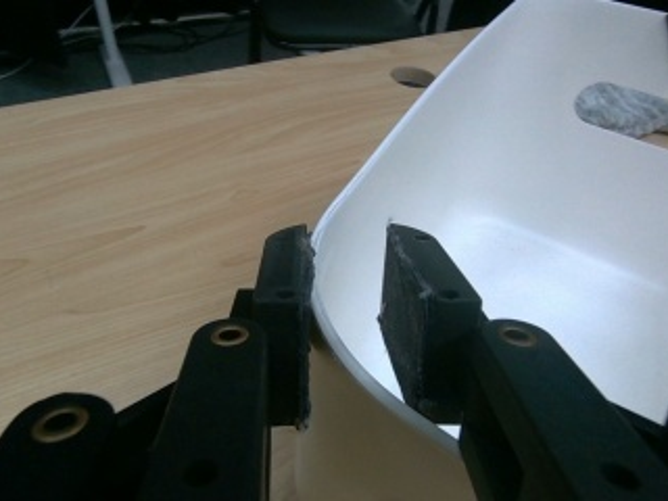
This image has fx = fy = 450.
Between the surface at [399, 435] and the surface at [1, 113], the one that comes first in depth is the surface at [399, 435].
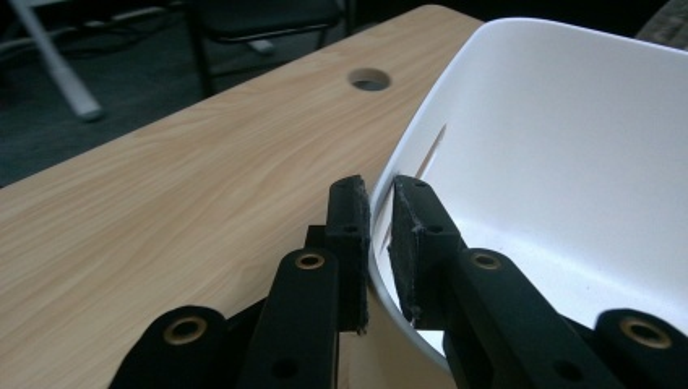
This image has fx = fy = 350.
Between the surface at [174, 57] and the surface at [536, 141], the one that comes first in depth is the surface at [536, 141].
